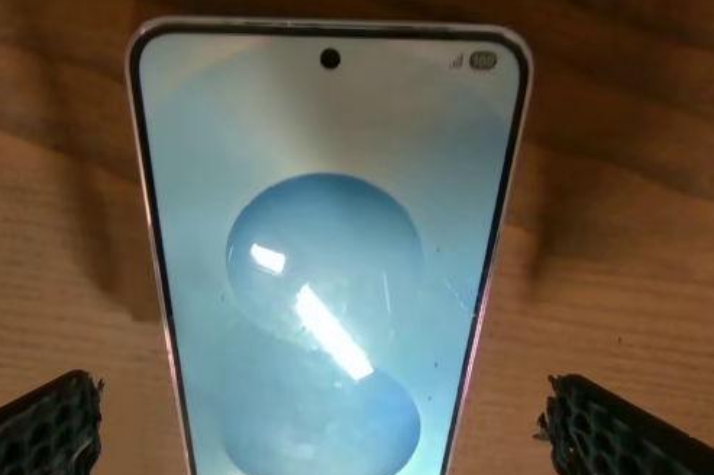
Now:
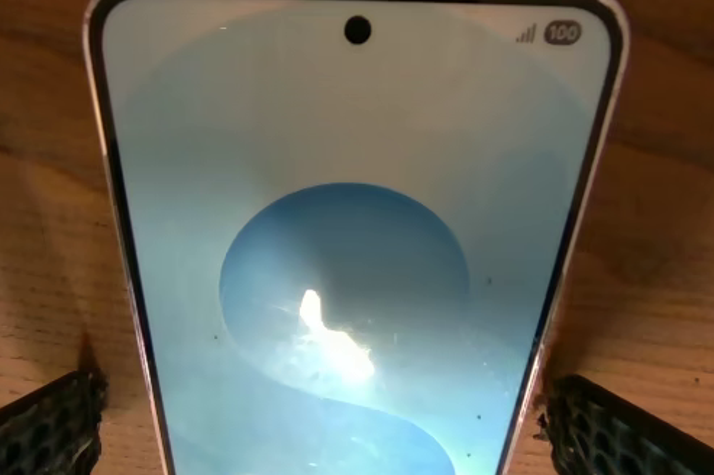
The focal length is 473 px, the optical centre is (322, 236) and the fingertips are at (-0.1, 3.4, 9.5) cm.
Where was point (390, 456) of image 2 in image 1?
[364, 401]
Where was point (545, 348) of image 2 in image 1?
[486, 311]
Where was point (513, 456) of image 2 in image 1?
[466, 404]
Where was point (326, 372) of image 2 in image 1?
[312, 327]
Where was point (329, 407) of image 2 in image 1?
[314, 357]
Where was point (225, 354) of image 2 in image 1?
[230, 312]
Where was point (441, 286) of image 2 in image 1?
[400, 256]
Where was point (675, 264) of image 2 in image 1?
[593, 240]
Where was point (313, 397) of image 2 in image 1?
[301, 349]
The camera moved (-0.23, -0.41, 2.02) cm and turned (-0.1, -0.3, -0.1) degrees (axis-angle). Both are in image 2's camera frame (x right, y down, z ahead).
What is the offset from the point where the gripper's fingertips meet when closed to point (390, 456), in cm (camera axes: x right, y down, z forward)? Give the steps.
Match in image 1: (364, 401)
Lens distortion: small
Without the rotation = (364, 401) rotated by (0.1, 0.3, 0.1) degrees = (366, 400)
Disparity in y = 400 - 456 = -56 px
Pixels from centre = 400 - 236 = 164 px
Depth = (focal length * move down - pixels from centre * move ahead) / disparity = (473 * (-0.41) - 164 * 2.02) / (-56) = (-193.93 - 331.28) / (-56) = -525.21 / (-56) = 9.4 cm
Right of the camera = (x - centre x) * depth / focal length = (390 - 322) * 9.4 / 473 = 1.4 cm
Down from the camera = (y - centre y) * depth / focal length = (456 - 236) * 9.4 / 473 = 4.4 cm
From the fingertips = (right, down, depth) - fingertips = (1.4, 4.4, 9.4) - (-0.1, 3.4, 9.5) = (1.5, 1.0, -0.1) cm
Between the fingers? yes
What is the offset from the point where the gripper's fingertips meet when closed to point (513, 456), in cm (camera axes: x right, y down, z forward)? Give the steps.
Match in image 1: (466, 404)
Lens distortion: small
Without the rotation = (466, 404) rotated by (0.1, 0.3, 0.1) degrees = (468, 404)
Disparity in y = 404 - 456 = -52 px
Pixels from centre = 404 - 236 = 168 px
Depth = (focal length * move down - pixels from centre * move ahead) / disparity = (473 * (-0.41) - 168 * 2.02) / (-52) = (-193.93 - 339.36) / (-52) = -533.29 / (-52) = 10.3 cm
Right of the camera = (x - centre x) * depth / focal length = (513 - 322) * 10.3 / 473 = 4.2 cm
Down from the camera = (y - centre y) * depth / focal length = (456 - 236) * 10.3 / 473 = 4.8 cm
From the fingertips = (right, down, depth) - fingertips = (4.2, 4.8, 10.3) - (-0.1, 3.4, 9.5) = (4.3, 1.4, 0.8) cm
Between the fingers? maybe
